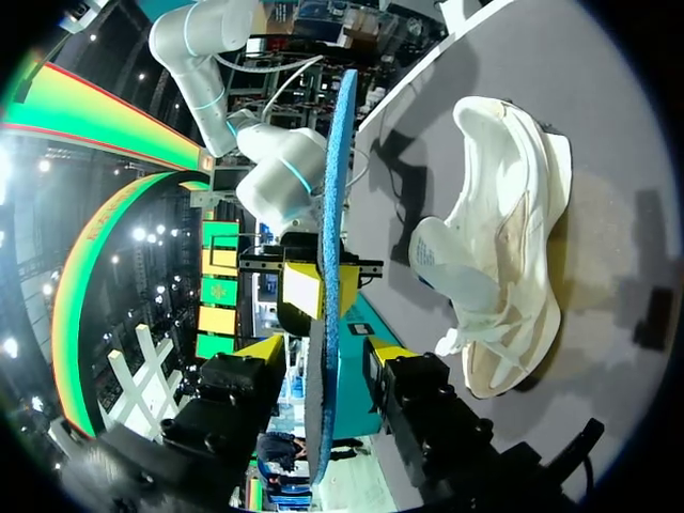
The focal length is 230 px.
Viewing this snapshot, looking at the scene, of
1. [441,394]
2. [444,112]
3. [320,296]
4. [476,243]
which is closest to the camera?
[441,394]

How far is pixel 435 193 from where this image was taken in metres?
0.359

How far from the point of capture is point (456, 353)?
0.273m

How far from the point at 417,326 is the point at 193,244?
24.052ft

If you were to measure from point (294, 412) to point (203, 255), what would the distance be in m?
5.116

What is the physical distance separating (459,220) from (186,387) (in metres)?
8.189

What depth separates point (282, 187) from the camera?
0.327m

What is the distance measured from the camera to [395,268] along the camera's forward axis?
1.647ft

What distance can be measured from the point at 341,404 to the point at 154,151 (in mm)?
5795

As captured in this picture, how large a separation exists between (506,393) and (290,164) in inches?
16.91

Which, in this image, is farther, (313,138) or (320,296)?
(313,138)

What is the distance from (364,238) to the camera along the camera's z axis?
736 mm

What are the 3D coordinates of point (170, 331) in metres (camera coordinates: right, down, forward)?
(-4.917, 2.280, 5.205)

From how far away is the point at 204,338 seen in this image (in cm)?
607.7

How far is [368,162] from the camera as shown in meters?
0.713

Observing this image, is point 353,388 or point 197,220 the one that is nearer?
point 353,388

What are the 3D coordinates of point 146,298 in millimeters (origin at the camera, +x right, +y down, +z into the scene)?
(-4867, 1113, 4306)

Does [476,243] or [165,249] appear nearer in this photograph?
[476,243]

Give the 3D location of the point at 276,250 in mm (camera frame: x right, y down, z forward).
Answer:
(-55, -5, 209)

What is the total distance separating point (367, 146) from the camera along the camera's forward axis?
29.27 inches

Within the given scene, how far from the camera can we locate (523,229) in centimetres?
10.8

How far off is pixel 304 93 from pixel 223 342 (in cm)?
694.9

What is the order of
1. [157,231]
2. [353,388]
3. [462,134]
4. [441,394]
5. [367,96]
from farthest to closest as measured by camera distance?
[157,231] → [367,96] → [353,388] → [462,134] → [441,394]
